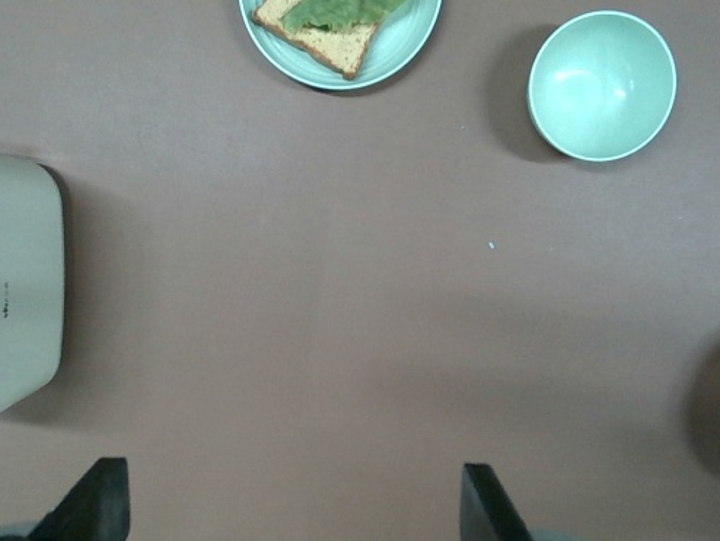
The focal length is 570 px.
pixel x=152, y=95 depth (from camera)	57.4 cm
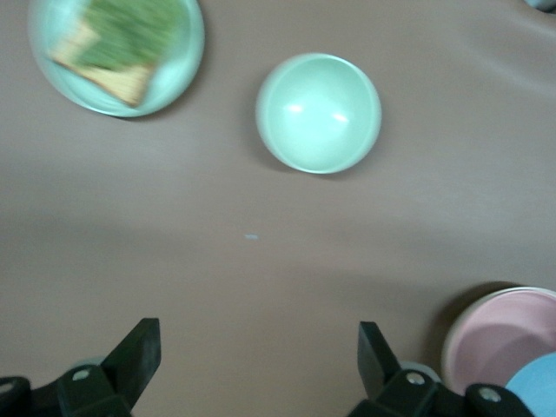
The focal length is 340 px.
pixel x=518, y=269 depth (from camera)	45.0 cm
